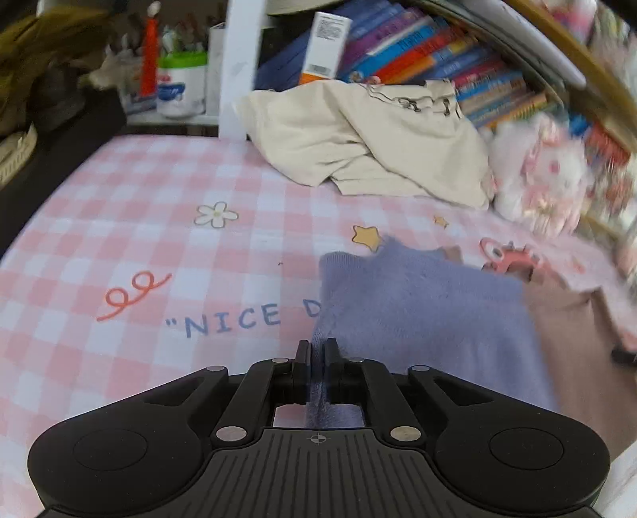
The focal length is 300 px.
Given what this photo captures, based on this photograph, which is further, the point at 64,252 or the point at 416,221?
the point at 416,221

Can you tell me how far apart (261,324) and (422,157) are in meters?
0.292

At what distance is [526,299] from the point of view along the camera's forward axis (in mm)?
237

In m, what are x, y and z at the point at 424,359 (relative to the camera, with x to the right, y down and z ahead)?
(0.067, 0.054, 0.177)

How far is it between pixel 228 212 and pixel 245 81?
182 millimetres

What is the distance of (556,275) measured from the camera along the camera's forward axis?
321 mm

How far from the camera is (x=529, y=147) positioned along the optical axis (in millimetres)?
309

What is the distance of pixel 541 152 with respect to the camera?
0.302m

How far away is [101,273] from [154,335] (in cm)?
7.6

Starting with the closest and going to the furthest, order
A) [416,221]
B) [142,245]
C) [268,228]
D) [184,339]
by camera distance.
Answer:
[184,339] → [142,245] → [268,228] → [416,221]

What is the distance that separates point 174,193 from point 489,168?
406 mm

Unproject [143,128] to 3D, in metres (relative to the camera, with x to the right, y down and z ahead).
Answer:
(-0.264, -0.220, 0.353)

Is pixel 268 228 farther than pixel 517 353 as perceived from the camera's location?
Yes

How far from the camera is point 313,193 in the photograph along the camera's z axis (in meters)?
0.303

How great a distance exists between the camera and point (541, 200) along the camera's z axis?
1.115 feet

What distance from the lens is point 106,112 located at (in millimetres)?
292

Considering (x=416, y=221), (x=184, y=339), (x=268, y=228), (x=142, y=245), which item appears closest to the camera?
(x=184, y=339)

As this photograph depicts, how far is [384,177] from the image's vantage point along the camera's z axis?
1.089 feet

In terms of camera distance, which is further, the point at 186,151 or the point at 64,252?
the point at 186,151

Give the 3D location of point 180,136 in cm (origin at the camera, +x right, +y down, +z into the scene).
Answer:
(-18.9, -18.7, 34.1)

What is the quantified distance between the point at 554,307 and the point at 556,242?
0.801 feet

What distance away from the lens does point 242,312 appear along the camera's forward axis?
19.3 cm
